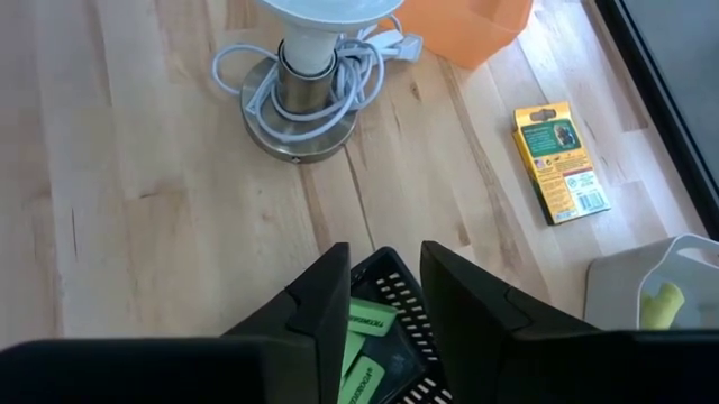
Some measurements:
Which object has the greater depth, the box at (551, 144) or the black basket? -> box
Please, the length of the box at (551, 144) in cm? -> 11.6
what is distance between the black basket at (412, 385) and the box at (551, 144)
(Unit: cm) -> 25.8
